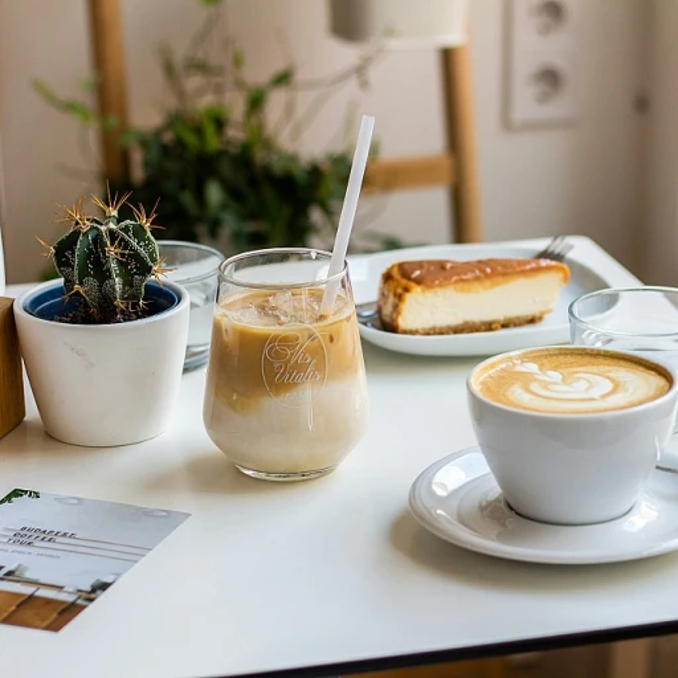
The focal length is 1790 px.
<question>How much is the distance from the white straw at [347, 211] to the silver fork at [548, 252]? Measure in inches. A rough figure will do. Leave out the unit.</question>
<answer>12</answer>
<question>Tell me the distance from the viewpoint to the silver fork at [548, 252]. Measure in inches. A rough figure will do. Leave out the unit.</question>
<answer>46</answer>
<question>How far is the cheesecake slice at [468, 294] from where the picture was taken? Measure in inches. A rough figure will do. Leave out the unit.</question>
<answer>42</answer>
